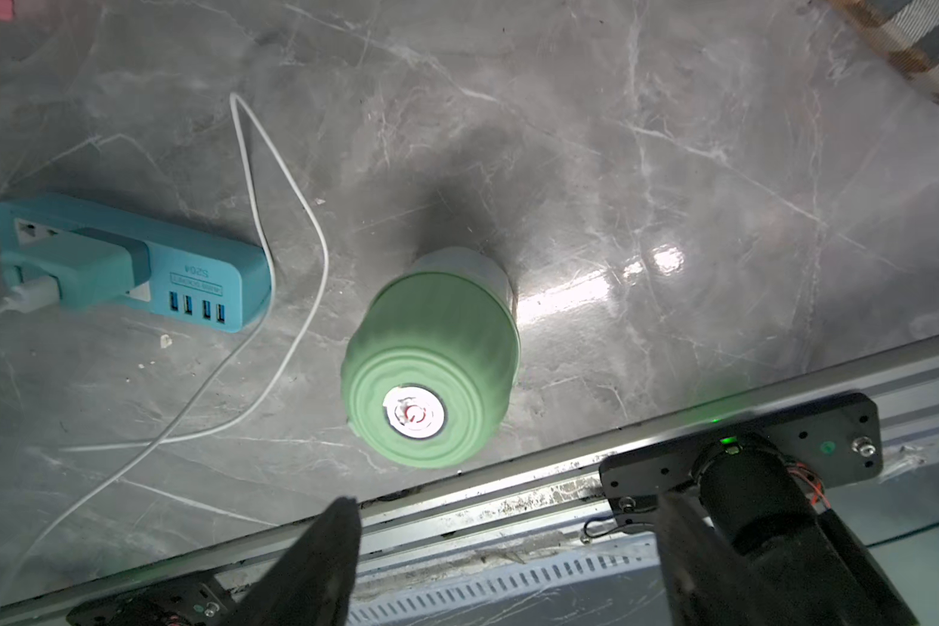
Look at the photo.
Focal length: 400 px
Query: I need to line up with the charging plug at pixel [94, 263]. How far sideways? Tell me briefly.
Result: 22.8 cm to the left, approximately.
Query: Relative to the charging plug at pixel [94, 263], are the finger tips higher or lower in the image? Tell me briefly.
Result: In the image, the finger tips appear lower than the charging plug at pixel [94, 263].
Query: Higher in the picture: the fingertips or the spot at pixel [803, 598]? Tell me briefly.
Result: In the picture, the fingertips appear higher than the spot at pixel [803, 598].
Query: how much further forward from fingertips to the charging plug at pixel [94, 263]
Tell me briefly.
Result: Still 14.3 cm.
